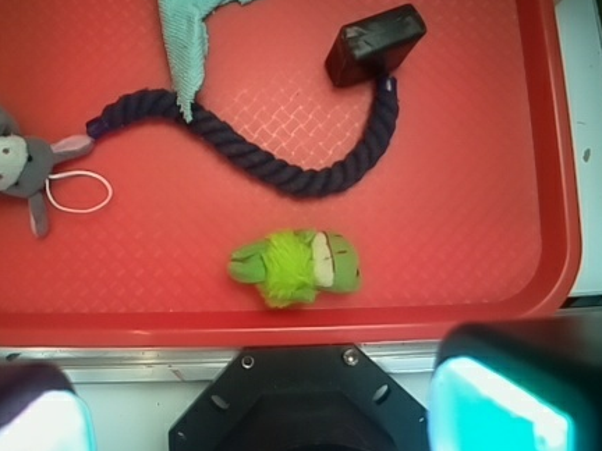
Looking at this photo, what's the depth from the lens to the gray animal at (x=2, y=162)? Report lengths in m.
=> The camera is 0.237 m from the gray animal at (x=2, y=162).
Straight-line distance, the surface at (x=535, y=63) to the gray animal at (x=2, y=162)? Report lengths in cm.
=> Around 33.3 cm, point to point.
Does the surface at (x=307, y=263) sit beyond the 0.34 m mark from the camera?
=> No.
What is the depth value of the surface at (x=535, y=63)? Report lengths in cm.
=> 30.0 cm from the camera.
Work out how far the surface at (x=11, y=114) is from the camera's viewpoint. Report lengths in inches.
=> Around 10.6 in.
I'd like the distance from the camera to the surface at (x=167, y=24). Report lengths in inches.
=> Somewhere near 10.4 in.
